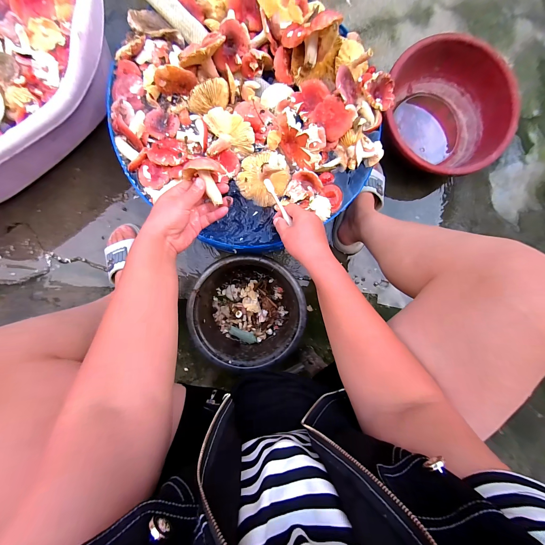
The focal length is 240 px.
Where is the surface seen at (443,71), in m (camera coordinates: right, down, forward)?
(0.500, -0.590, 0.694)

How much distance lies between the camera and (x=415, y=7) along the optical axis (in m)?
0.730

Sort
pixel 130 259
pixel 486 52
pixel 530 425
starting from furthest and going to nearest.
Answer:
pixel 530 425, pixel 486 52, pixel 130 259

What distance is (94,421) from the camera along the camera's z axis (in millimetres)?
218

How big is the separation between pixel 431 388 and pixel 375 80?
0.569 m

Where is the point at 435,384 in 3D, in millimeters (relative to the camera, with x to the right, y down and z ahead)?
(199, 137, 289)

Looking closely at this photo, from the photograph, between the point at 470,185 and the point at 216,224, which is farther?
the point at 470,185

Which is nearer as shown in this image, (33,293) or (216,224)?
(216,224)

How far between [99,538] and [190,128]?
0.578 m

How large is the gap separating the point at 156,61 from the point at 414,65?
671 millimetres

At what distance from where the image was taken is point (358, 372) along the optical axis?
31.4 centimetres

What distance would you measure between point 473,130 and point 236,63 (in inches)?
28.12

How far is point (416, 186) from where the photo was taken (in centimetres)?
70.8

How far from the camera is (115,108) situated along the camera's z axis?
0.478 m

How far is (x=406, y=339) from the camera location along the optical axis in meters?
0.327

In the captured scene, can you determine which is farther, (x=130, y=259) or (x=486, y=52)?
(x=486, y=52)

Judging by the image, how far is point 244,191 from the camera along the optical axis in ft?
1.622

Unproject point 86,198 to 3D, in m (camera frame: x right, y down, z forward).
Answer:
(-0.520, -0.208, 0.664)

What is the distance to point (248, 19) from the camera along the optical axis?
481 millimetres

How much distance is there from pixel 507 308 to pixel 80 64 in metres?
0.810

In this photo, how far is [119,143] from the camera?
475 millimetres

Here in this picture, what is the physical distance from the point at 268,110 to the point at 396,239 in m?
0.369

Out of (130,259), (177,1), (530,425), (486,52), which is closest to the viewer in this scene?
(130,259)
